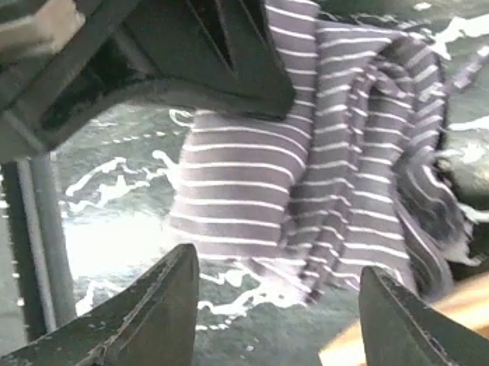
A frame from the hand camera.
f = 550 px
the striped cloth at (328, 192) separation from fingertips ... 2.8 inches
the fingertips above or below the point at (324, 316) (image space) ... above
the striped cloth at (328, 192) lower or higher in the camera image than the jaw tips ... higher
